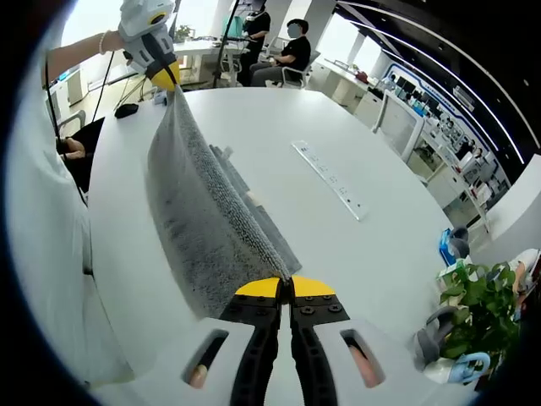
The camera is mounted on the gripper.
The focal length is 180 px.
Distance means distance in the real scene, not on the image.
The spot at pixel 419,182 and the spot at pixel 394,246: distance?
Looks like 54.7 centimeters.
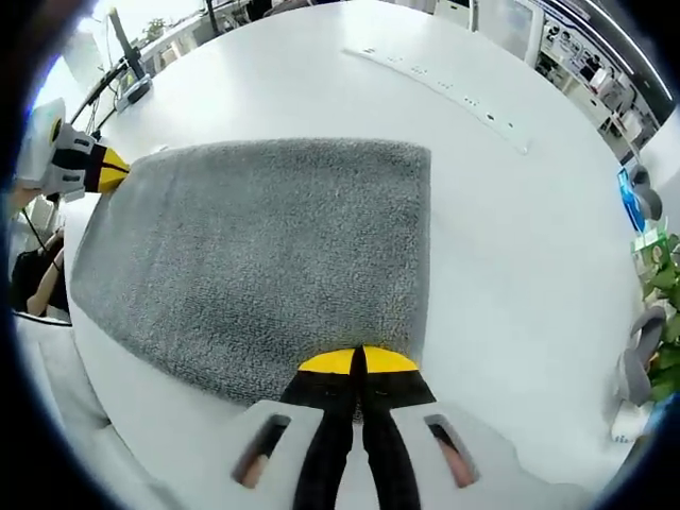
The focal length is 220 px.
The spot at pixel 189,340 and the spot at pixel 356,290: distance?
Looks like 11.9 centimeters.
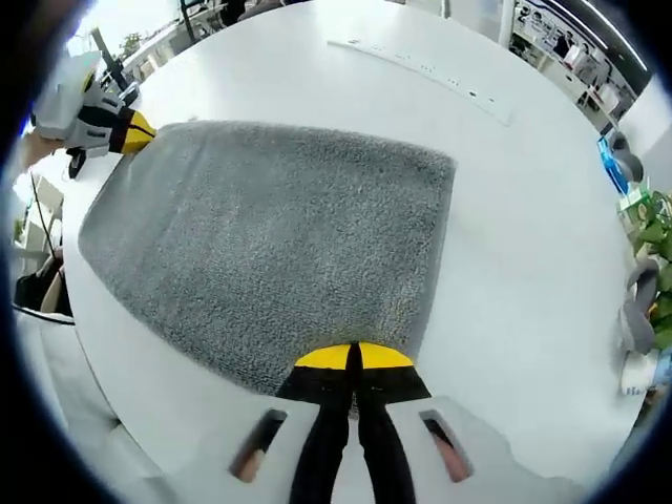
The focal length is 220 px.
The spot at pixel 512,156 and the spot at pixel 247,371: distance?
Looks like 30.3 centimeters.
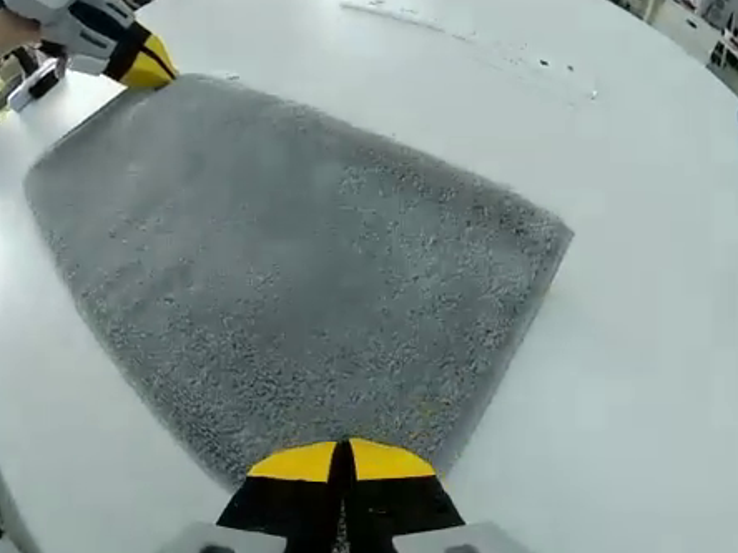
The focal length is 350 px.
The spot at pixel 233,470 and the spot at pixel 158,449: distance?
Looks like 4.8 centimeters.
